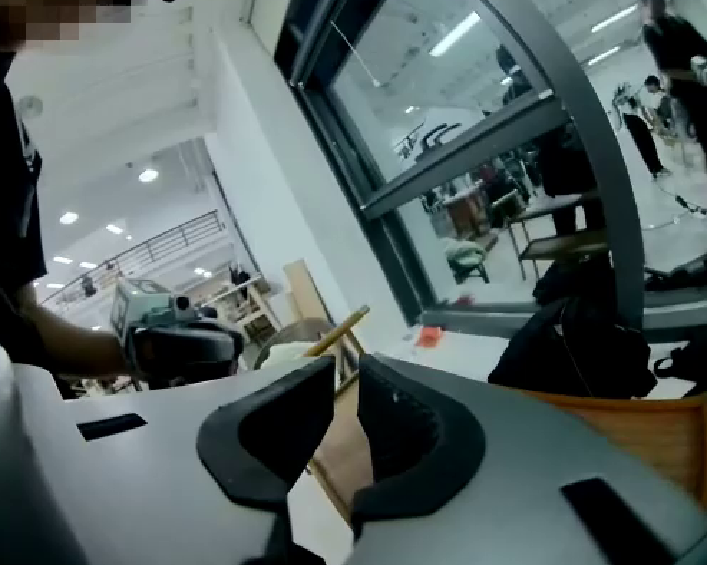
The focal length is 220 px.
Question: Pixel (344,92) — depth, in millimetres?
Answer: Around 854 mm

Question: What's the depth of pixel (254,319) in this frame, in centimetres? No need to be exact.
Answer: Around 186 cm

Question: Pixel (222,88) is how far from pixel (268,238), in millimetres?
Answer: Around 1154 mm

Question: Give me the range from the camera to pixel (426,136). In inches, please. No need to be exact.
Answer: Around 24 in

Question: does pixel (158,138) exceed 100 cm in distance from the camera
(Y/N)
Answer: Y

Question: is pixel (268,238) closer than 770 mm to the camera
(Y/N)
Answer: N

